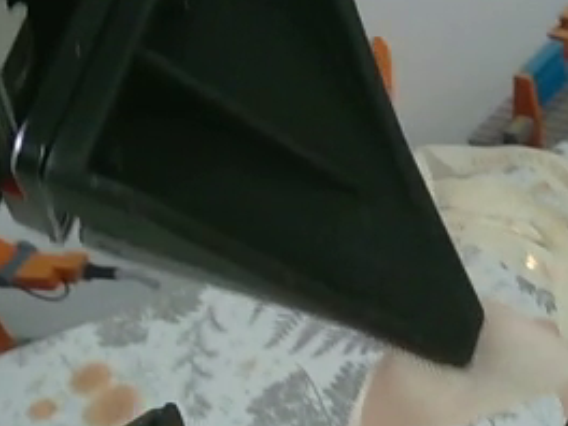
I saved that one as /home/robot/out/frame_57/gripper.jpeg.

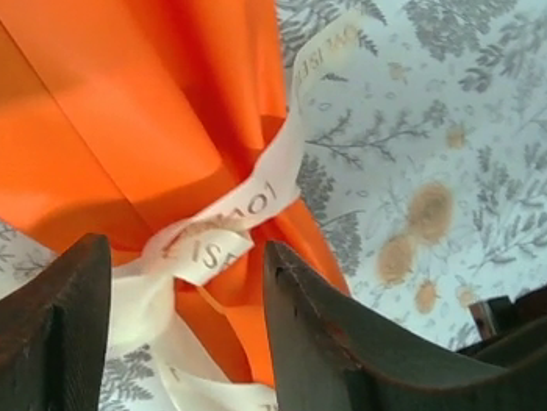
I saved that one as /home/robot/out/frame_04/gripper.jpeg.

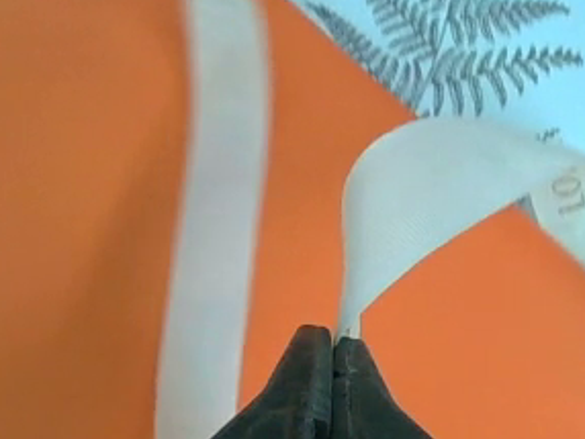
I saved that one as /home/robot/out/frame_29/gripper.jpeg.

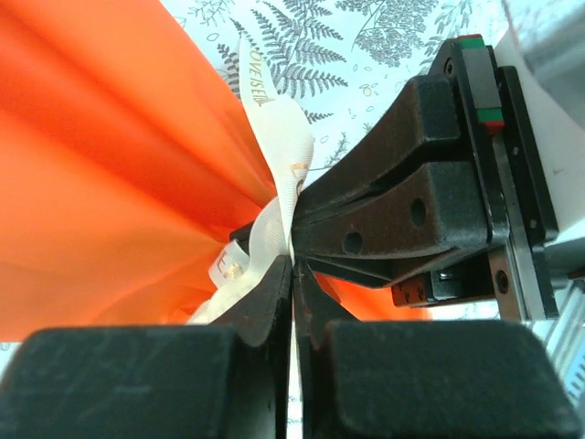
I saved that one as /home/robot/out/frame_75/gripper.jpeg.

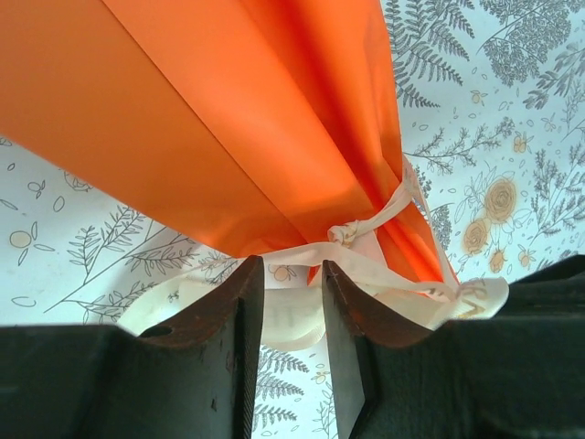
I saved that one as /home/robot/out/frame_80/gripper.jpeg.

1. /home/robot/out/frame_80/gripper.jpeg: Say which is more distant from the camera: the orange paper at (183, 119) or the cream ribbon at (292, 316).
The cream ribbon is the more distant one.
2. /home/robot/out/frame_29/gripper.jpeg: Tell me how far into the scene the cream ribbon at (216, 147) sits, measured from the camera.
I'd estimate 10.2 inches.
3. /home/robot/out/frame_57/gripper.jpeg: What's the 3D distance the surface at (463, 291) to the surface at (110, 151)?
About 2.7 inches, straight-line.
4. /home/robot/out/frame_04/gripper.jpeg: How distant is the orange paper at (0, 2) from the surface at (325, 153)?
That's roughly 8.7 inches.
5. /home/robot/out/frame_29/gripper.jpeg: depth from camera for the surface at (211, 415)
Maybe 9.2 inches.
